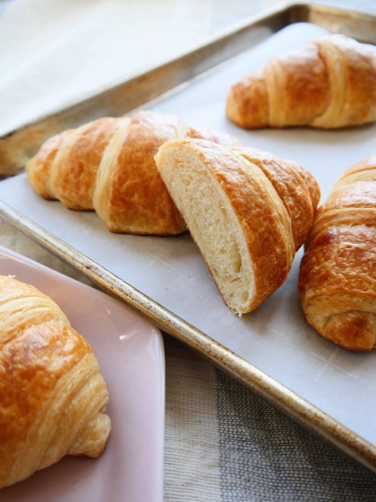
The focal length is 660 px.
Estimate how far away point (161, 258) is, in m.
0.383
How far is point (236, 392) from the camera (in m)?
0.341
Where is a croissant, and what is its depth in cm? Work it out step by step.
Location: (115, 171)
Edge pixels: (27, 171), (235, 142)
Size in the image = sqrt((235 - 27)**2 + (171 - 142)**2) = 210 px
True size ~ 12.5 cm
Depth = focal length * true size / size in the image = 660 * 12.5 / 210 = 39.3 cm
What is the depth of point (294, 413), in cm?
30.7
